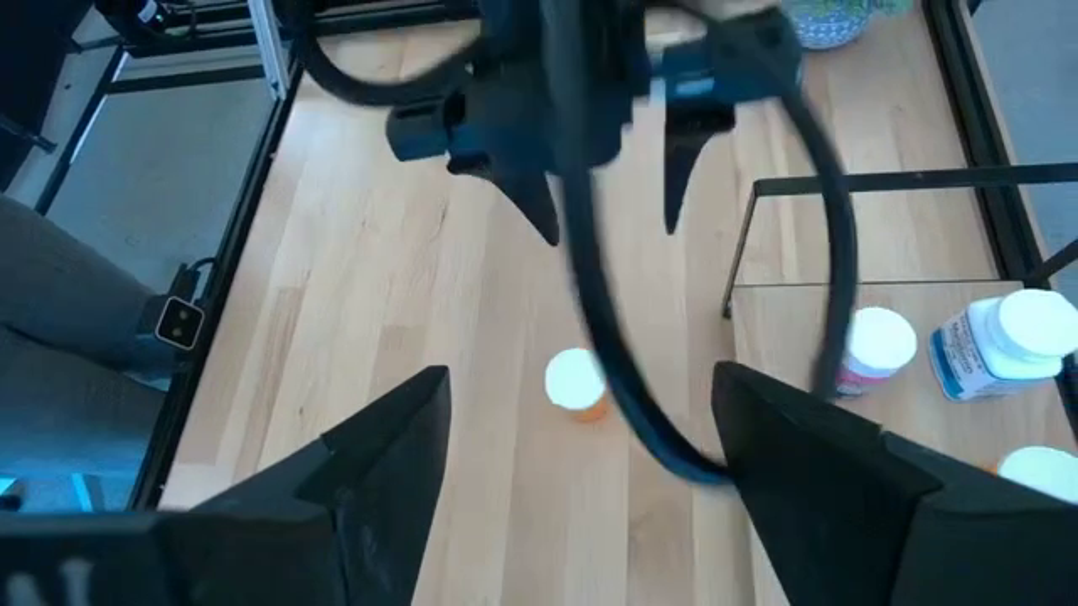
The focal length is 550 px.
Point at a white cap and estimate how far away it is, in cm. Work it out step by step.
Position in the image: (575, 381)
Edges: (563, 350), (583, 409)
Size in the image = sqrt((583 - 563)^2 + (409 - 350)^2) = 62 px
Actual size: about 4.6 cm
Depth = focal length * actual size / size in the image = 550 * 4.6 / 62 = 40.8 cm
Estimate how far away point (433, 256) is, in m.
0.55
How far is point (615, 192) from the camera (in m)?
0.54
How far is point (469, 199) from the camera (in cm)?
56.7
